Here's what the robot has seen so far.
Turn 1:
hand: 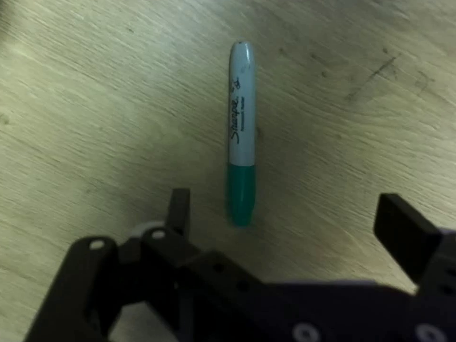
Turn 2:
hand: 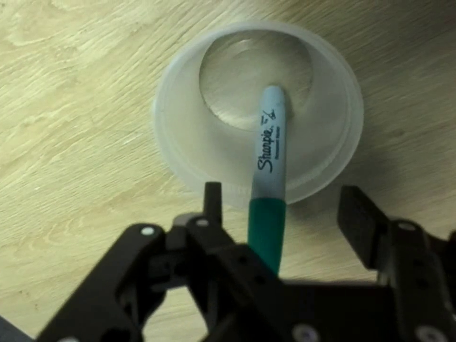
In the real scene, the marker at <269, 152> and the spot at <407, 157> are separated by 13.1 cm, point to point.
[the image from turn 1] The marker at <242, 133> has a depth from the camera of 25.6 cm.
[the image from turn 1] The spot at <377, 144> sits 28.5 cm from the camera.
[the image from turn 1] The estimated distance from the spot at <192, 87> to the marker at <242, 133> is 5.0 cm.
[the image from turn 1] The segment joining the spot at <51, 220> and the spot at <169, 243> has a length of 19.6 cm.
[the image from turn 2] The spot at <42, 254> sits 36.5 cm from the camera.
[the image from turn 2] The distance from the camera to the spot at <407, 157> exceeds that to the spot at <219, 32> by 4.8 cm.
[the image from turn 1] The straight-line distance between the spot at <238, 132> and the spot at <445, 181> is 18.1 cm.
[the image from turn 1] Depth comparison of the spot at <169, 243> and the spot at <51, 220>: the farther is the spot at <51, 220>.
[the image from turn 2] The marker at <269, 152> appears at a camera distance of 20.4 cm.
